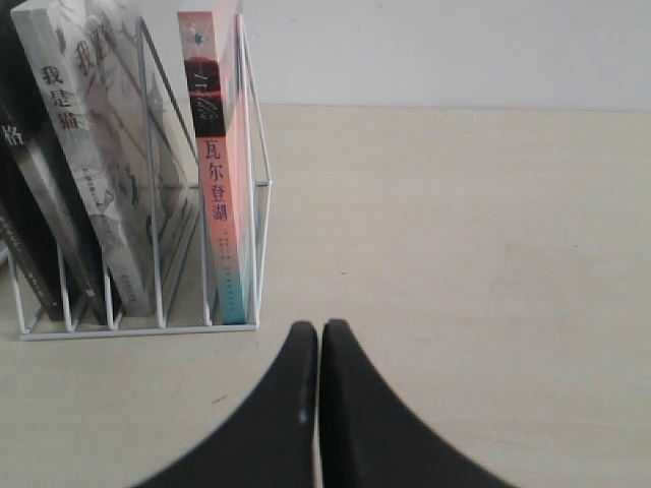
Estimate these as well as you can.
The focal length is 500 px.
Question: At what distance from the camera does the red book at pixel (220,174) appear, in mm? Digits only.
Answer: 283

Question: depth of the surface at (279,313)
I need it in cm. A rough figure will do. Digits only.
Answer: 37

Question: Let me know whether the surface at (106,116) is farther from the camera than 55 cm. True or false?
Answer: False

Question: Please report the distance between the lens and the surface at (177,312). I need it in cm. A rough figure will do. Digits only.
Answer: 37

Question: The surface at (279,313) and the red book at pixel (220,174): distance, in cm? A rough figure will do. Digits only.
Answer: 13

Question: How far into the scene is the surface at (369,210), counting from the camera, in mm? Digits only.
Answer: 469

